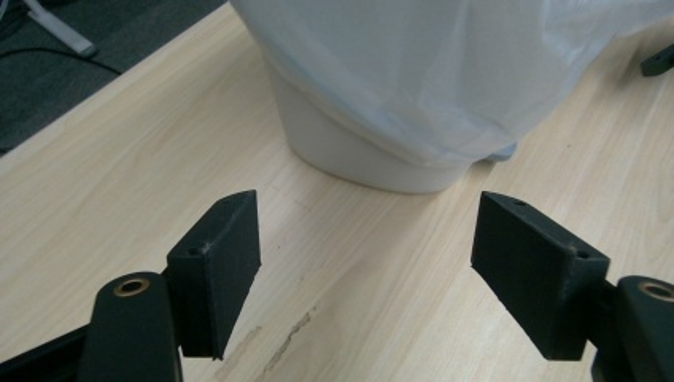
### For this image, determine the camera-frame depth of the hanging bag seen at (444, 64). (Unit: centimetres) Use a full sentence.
The hanging bag seen at (444, 64) lies at roughly 16.0 cm from the camera.

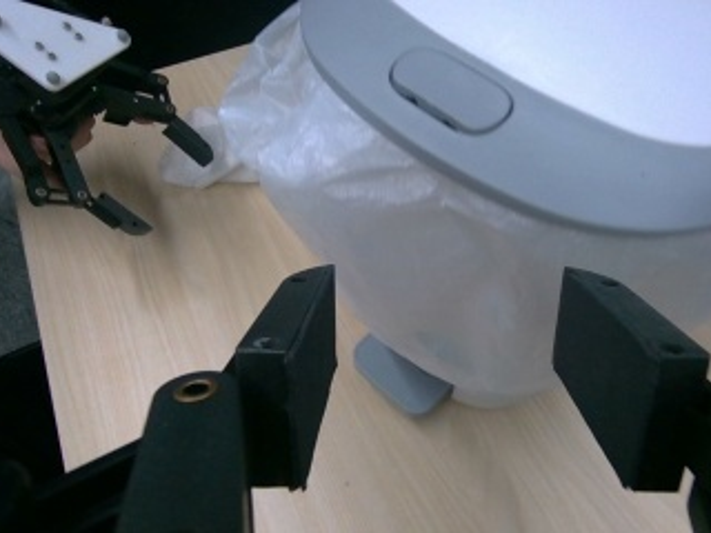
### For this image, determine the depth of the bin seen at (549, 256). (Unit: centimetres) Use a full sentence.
The bin seen at (549, 256) lies at roughly 14.1 cm from the camera.

